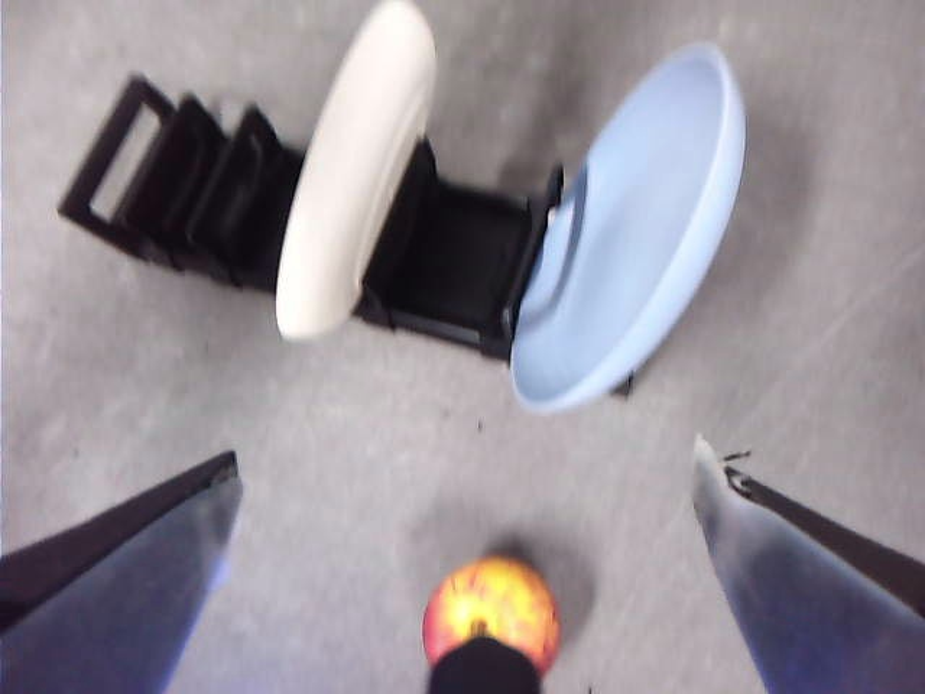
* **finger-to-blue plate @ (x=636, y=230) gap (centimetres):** 25.6
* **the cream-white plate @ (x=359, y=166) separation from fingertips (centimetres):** 20.2
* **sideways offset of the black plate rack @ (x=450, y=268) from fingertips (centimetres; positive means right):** -1.6
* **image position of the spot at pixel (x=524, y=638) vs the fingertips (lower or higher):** lower
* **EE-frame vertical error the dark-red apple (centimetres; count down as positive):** 17.2
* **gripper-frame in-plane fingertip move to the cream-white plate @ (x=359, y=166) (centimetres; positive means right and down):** -5.2, -4.1
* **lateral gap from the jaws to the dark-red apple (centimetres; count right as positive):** 0.9
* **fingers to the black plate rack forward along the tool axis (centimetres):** 32.6
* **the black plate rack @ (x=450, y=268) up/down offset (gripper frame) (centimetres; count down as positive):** 4.1
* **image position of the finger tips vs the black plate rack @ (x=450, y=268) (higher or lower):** lower
